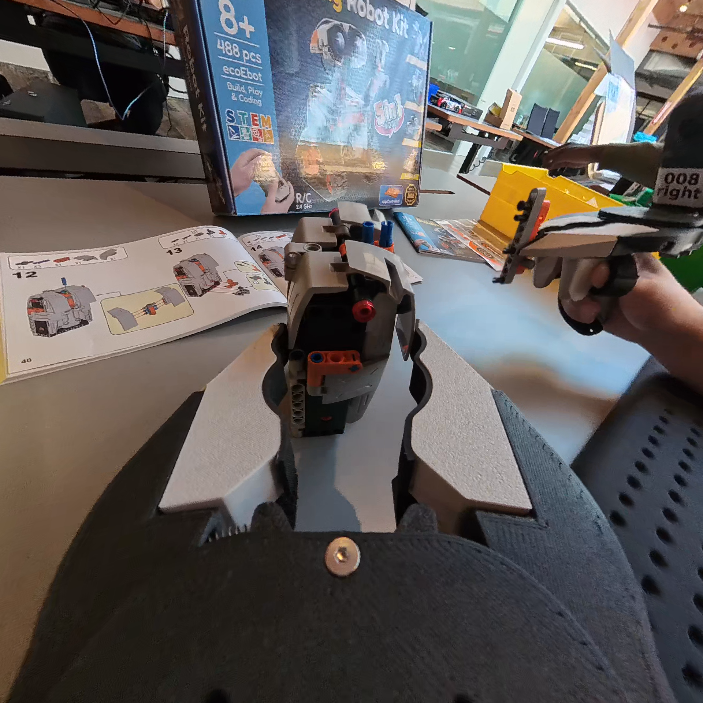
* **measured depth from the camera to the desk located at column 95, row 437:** 15.4 centimetres.
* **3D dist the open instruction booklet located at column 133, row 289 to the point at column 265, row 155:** 19.4 centimetres.
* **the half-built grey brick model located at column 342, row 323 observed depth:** 11.9 centimetres.
